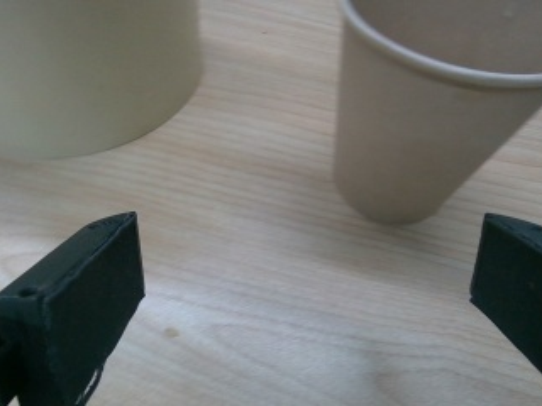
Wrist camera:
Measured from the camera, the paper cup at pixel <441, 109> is 10.0 centimetres away.
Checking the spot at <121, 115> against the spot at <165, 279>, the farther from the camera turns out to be the spot at <121, 115>.
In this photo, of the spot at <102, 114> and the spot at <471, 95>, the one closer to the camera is the spot at <471, 95>.
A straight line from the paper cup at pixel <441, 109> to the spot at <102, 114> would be 13.7 centimetres long.
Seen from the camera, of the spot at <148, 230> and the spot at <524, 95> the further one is the spot at <148, 230>.
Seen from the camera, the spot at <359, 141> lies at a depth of 13.2 centimetres.
